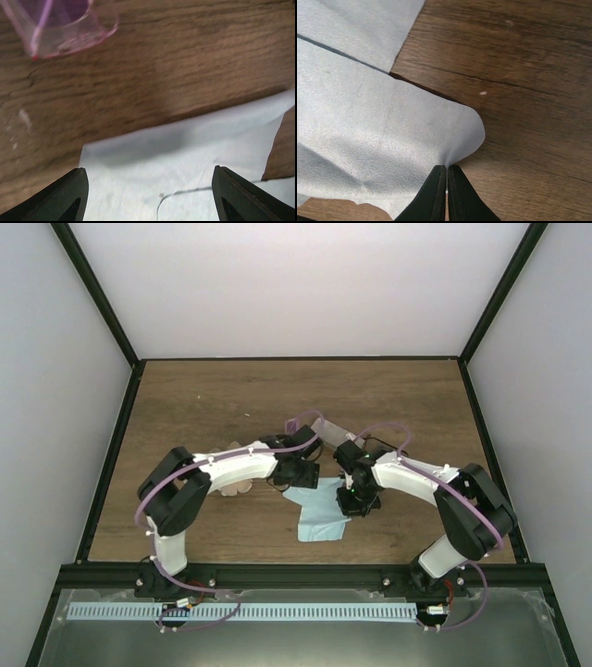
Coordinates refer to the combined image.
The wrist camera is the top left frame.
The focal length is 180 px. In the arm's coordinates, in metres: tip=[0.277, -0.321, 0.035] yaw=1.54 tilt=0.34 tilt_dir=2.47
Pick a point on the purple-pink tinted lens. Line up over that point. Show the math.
Purple-pink tinted lens: at (60, 23)
Spot straight below the gripper: (142, 157)
Offset right in the picture ≈ -0.045 m
Offset up in the picture ≈ 0.083 m
Picture right, in the arm's axes = (cos(yaw), sin(yaw)) = (cos(1.54), sin(1.54)) = (0.031, 1.000)
Picture up, in the arm's axes = (-sin(yaw), cos(yaw)) = (-1.000, 0.031)
Move = offset right · picture right + offset up · picture up = -0.045 · (0.031, 1.000) + 0.083 · (-1.000, 0.031) = (-0.084, -0.042) m
Goal = tip + move = (0.277, -0.321) + (-0.084, -0.042) = (0.193, -0.363) m
Length of the move = √((-0.084)² + (-0.042)²) = 0.094 m
Lined up before the move (within 0.02 m)? 0.094 ≥ 0.02, so no
